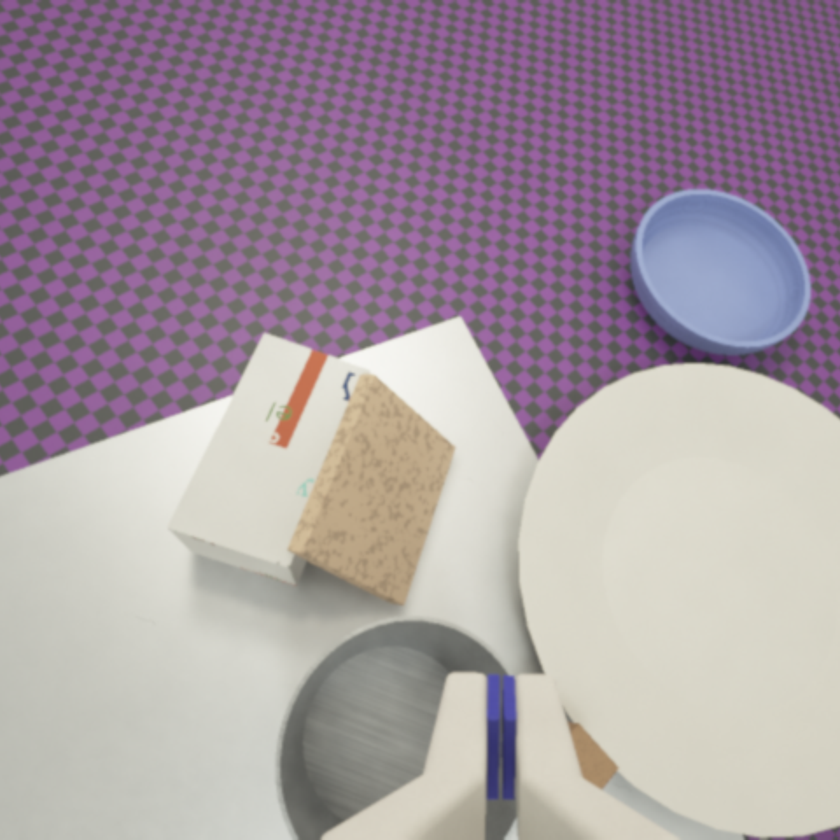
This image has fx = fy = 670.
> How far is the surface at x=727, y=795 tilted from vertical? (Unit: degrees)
About 64 deg.
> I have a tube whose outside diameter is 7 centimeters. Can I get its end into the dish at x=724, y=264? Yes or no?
Yes.
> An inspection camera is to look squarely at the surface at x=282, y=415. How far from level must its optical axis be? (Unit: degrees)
About 90 deg.
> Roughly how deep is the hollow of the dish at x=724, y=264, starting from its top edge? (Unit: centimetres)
About 2 centimeters.
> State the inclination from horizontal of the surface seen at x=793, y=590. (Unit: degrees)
About 0 deg.
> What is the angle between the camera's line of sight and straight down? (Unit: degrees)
About 23 deg.
